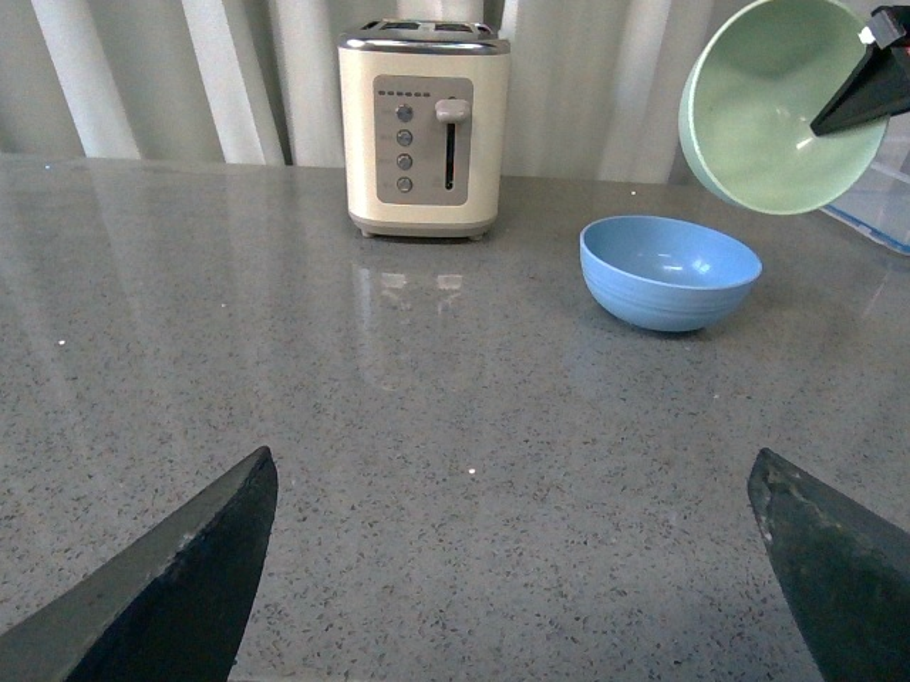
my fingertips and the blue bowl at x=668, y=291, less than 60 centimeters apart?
yes
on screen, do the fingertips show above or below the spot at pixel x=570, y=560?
above
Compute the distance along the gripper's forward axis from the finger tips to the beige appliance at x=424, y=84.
44.7 centimeters
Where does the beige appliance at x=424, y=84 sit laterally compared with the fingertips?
3.4 centimeters to the left
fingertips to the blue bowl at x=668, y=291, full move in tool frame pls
13.6 centimeters to the right, 8.8 centimeters down, 27.2 centimeters forward
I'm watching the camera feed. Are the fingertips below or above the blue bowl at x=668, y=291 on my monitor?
below
